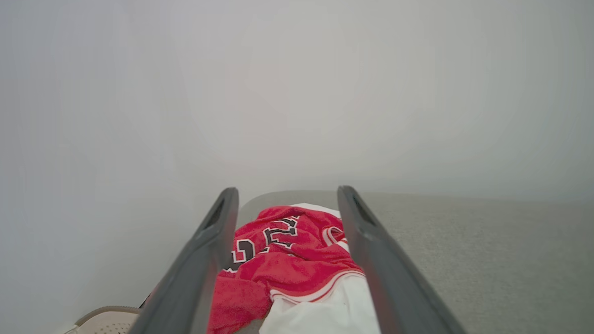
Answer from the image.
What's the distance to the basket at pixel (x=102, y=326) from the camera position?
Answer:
58.2cm
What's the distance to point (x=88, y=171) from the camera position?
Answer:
54.8cm
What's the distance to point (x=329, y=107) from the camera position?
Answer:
55.6cm
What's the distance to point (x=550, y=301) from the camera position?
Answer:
26.7cm
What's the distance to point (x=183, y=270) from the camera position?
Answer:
6.7cm
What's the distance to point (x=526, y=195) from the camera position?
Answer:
54.7cm
